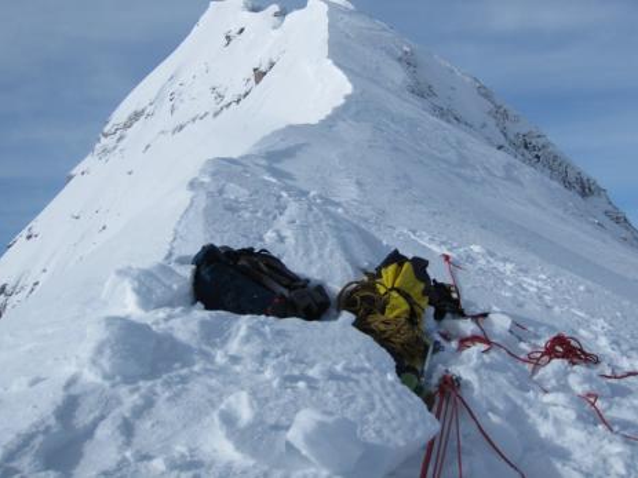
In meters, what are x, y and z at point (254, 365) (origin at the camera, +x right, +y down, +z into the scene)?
(-0.33, 0.64, 3.47)

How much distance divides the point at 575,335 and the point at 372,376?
7.61 feet

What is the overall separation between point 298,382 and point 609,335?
3.00 m

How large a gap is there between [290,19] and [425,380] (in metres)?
29.8

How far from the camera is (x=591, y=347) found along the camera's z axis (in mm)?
4900

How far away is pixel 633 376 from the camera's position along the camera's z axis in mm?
4521

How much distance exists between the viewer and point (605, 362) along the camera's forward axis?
466cm

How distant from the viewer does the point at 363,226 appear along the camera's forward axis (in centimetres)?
685

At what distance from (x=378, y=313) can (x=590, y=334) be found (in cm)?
191

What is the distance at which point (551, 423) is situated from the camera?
379 centimetres

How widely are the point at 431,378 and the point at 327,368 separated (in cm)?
86

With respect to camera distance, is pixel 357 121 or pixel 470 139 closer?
pixel 357 121

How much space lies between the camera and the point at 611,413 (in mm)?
4006

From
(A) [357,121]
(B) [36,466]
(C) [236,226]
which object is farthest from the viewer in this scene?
(A) [357,121]

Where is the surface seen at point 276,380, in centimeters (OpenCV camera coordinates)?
(-21, 69, 332)

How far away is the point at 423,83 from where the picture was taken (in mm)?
24483

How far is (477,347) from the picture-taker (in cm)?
442

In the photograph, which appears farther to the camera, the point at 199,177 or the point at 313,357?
the point at 199,177

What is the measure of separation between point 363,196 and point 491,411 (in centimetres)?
477

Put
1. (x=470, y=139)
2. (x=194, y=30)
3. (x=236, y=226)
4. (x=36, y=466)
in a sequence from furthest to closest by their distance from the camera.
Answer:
(x=194, y=30)
(x=470, y=139)
(x=236, y=226)
(x=36, y=466)

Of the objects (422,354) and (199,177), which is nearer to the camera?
(422,354)

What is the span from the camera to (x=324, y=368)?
3.50 meters

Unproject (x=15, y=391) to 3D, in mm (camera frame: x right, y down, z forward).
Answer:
(-1426, 721, 3296)
